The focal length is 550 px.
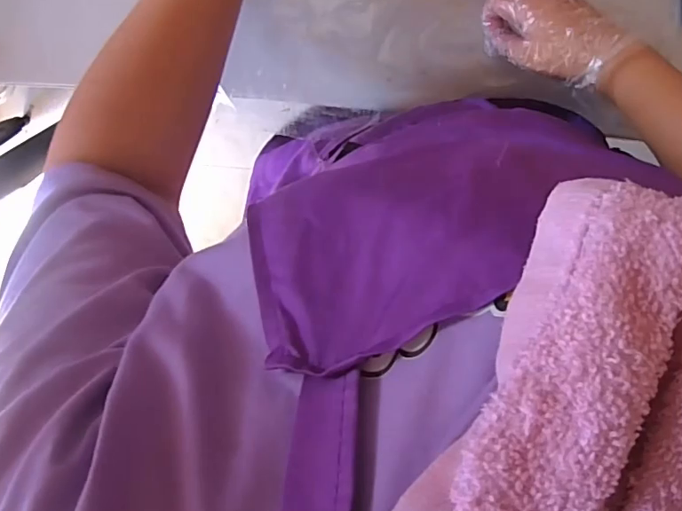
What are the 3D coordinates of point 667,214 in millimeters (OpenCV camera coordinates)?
(74, -8, 108)

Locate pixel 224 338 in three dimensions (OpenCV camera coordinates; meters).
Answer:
(-0.044, 0.032, 0.200)

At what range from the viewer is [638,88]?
0.332m

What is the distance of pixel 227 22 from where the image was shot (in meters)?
0.337

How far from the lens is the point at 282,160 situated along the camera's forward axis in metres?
0.490

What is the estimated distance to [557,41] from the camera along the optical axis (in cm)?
36.1

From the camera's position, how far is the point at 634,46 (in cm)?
32.7

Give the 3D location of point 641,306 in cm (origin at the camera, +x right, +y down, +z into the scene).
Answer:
(6.5, 1.3, 10.6)

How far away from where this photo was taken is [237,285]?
23.3 cm

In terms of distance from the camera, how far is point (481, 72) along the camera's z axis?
1.506 ft

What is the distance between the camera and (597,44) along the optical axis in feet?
1.135

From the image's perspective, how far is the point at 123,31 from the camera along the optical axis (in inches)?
12.09
